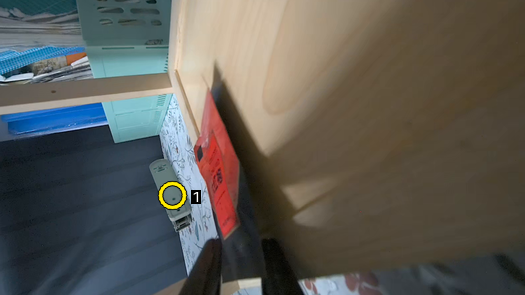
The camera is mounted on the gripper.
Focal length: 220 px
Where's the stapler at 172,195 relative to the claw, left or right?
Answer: left
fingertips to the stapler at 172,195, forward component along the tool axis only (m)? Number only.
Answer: 0.209
